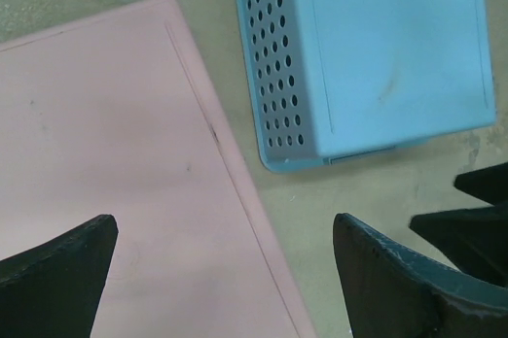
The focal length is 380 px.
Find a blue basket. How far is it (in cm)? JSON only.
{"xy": [363, 15], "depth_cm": 27.9}
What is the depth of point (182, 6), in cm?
31.5
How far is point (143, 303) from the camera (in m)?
0.223
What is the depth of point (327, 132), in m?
0.268
